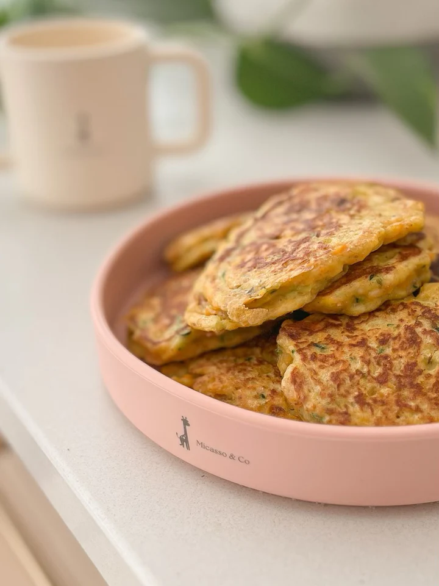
Q: The blurred green leaf @ 281,75 and the golden brown fritter @ 297,250: which of them is farther from the lens? Return JSON.
A: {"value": "blurred green leaf"}
Q: What depth does the camera see the mug handle at? (Unit: cm) Return JSON.
A: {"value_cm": 54.2}
Q: From where this photo was taken, how far away is point 368,320? (Unit: cm) Return JSON.
A: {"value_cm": 35.7}
